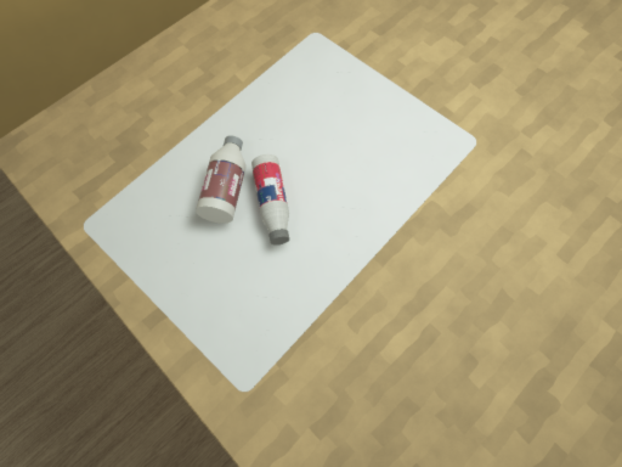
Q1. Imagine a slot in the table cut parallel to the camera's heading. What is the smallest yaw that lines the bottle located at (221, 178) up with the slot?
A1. 12°

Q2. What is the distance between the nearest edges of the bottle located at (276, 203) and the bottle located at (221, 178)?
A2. 0.9 centimetres

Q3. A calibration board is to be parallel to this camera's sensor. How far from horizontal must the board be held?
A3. 23°

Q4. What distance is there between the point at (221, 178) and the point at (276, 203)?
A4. 9.2 centimetres

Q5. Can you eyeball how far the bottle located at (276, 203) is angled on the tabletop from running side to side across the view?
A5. 78°

